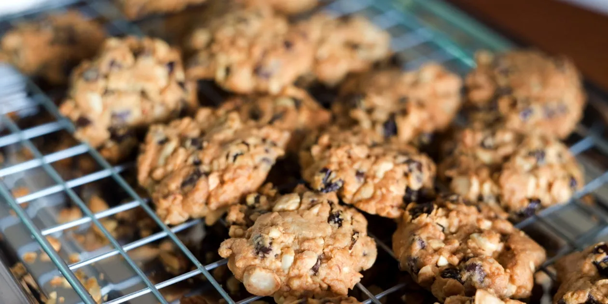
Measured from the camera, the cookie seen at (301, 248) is 32.4 centimeters away.
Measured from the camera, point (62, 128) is 40.4 centimeters away.
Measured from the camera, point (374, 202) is 35.1 centimeters away.
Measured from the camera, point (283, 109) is 39.4 centimeters away.
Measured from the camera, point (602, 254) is 33.6 centimeters away.
